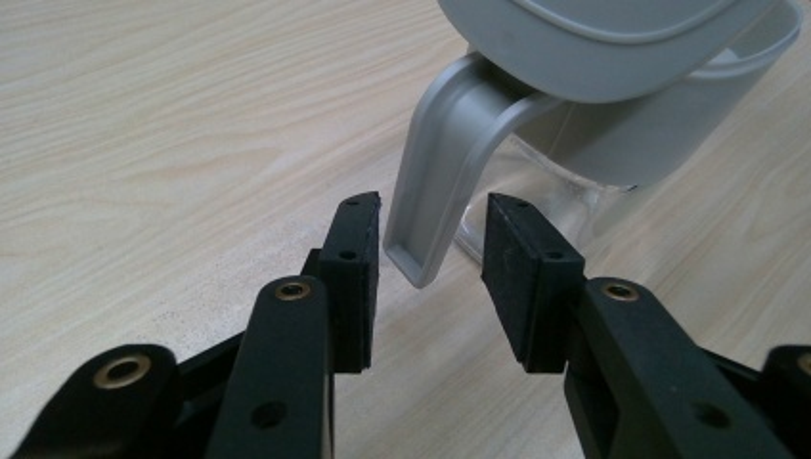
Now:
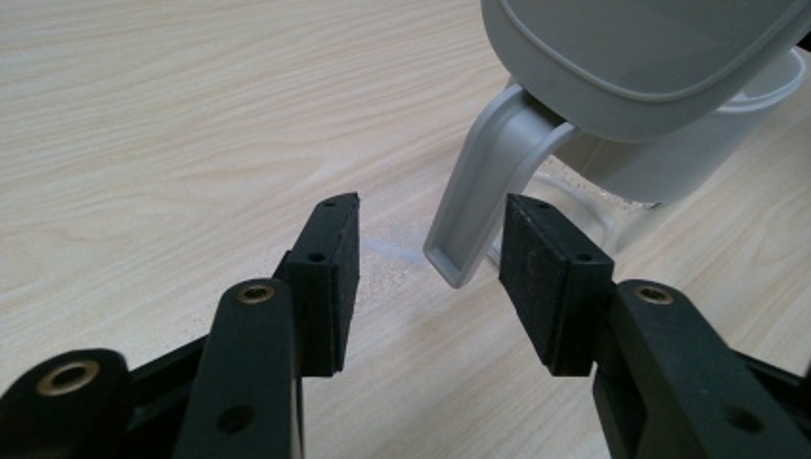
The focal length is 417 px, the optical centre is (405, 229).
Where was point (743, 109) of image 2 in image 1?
[728, 74]
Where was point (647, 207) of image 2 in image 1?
[624, 190]
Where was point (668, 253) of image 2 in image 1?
[657, 230]
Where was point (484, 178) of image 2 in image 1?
[435, 168]
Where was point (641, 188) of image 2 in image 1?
[616, 169]
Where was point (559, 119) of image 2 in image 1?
[517, 93]
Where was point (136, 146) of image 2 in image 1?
[75, 146]
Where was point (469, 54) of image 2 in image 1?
[442, 23]
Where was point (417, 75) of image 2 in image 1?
[386, 49]
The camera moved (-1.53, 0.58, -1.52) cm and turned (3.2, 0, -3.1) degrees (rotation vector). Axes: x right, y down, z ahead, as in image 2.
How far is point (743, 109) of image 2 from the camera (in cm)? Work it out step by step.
Same point in image 1: (728, 74)
Lens distortion: small
Corrected for the turn = (728, 74) rotated by (-3.2, 0, 3.1) degrees = (729, 117)
Parallax in x = 729 − 743 = -14 px
Pixels from centre = 729 − 405 = 324 px
Depth = (focal length × move right − pixels from centre × move ahead) ÷ parallax = (417 × (-1.53) − 324 × (-1.52)) ÷ (-14) = (-638.01 − (-492.48)) ÷ (-14) = -145.53 ÷ (-14) = 10.4 cm
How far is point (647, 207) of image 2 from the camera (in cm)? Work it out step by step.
Same point in image 1: (624, 190)
Lens distortion: small
Corrected for the turn = (624, 190) rotated by (-3.2, 0, 3.1) degrees = (625, 225)
Parallax in x = 625 − 647 = -22 px
Pixels from centre = 625 − 405 = 220 px
Depth = (focal length × move right − pixels from centre × move ahead) ÷ parallax = (417 × (-1.53) − 220 × (-1.52)) ÷ (-22) = (-638.01 − (-334.4)) ÷ (-22) = -303.61 ÷ (-22) = 13.8 cm
